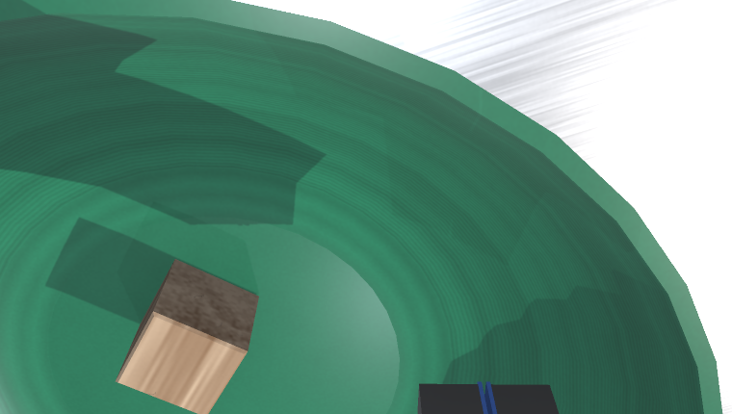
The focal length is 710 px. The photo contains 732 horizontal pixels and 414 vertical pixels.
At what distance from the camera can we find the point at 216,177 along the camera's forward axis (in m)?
0.143

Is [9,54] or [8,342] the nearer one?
[9,54]

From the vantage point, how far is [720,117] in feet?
0.472

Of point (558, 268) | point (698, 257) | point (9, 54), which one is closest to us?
point (9, 54)

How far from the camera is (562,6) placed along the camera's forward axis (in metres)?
0.133

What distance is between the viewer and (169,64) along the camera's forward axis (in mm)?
109

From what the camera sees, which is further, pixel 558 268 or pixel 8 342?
pixel 8 342

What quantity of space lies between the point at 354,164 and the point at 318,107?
0.73 inches

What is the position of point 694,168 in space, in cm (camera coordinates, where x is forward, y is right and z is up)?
(14.9, 6.9, 0.8)

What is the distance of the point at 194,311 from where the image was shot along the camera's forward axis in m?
0.142

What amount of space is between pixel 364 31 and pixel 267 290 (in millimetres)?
60

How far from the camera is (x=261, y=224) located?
0.150m

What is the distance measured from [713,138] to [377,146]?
0.073m

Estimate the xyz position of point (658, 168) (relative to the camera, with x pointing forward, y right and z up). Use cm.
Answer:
(14.9, 6.2, 0.8)

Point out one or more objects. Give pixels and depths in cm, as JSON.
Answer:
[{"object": "bowl", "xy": [302, 214], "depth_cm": 14.8}, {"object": "block", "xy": [190, 339], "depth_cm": 13.9}]

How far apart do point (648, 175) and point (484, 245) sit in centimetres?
4.1

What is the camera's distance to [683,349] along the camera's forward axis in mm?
113

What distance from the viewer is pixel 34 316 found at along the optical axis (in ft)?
0.522
